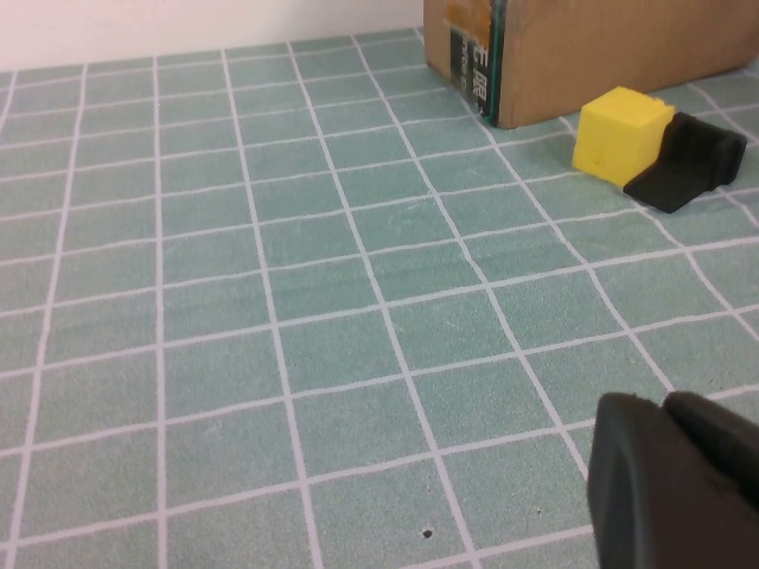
The yellow cube has a width of 4 cm.
Measured from the camera, the cardboard box is 43 cm away.
